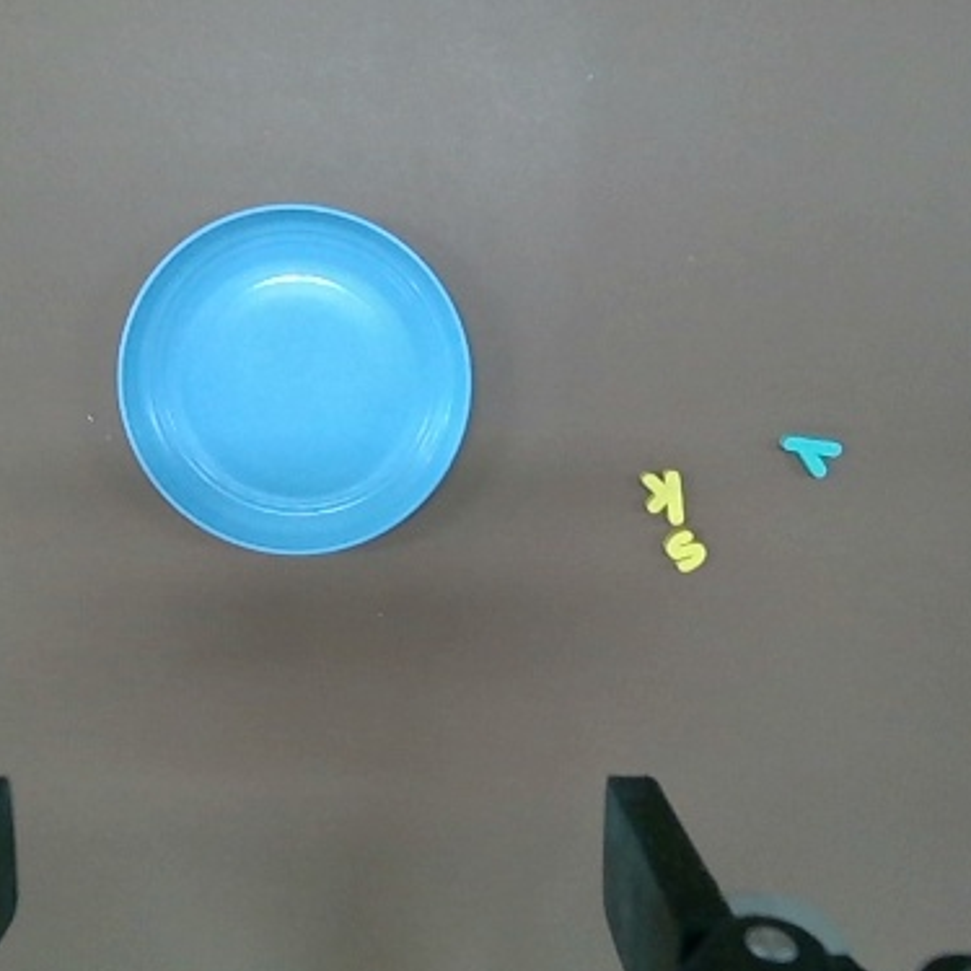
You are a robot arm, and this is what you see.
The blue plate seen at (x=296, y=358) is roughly 19.6 cm across.
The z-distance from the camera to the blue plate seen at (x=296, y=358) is 58.1 cm.
